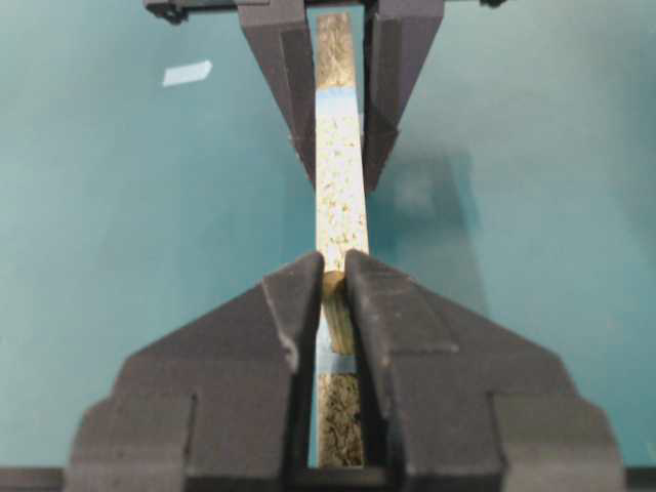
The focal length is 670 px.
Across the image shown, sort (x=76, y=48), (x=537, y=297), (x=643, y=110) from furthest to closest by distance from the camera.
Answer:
(x=76, y=48) > (x=643, y=110) > (x=537, y=297)

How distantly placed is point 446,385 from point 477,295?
0.135 m

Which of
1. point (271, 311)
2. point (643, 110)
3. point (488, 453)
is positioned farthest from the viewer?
point (643, 110)

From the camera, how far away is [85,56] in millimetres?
315

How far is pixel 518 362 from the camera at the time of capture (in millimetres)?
87

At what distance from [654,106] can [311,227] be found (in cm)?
14.0

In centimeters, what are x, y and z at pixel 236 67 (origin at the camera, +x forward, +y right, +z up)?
(30.0, -3.9, 8.5)

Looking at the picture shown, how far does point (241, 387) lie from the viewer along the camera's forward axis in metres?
0.083

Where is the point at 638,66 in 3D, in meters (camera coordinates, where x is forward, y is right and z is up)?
(0.268, 0.127, 0.076)

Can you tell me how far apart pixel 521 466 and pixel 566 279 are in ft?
0.483

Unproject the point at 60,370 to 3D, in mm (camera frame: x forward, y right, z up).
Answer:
(218, -86, -38)

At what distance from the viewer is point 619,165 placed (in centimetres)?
23.8

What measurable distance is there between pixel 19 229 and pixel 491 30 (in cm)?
21.4

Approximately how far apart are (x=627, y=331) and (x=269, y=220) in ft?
0.411

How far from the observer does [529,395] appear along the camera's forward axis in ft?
0.262

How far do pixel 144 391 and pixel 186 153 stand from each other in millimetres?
201

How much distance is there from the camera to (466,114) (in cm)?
26.4

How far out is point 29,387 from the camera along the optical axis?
0.216 m

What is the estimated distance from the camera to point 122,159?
273 millimetres

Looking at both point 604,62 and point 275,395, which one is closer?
point 275,395

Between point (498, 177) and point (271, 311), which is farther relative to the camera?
point (498, 177)

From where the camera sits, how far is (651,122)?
24.9 cm

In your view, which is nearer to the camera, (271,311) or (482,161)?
(271,311)
